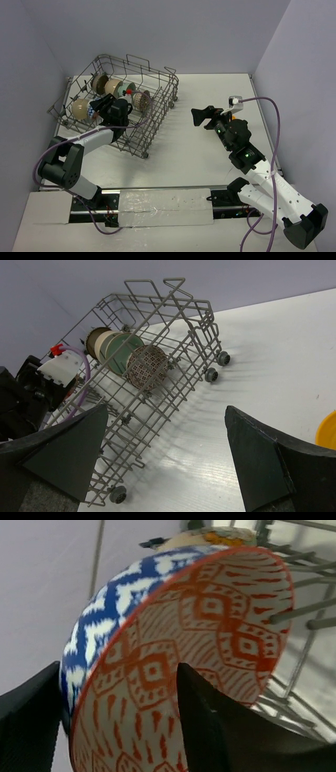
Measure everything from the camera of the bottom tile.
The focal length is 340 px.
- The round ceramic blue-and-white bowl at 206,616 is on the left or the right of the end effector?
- Hmm, right.
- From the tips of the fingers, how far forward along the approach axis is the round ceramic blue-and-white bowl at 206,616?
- 1.2 inches.
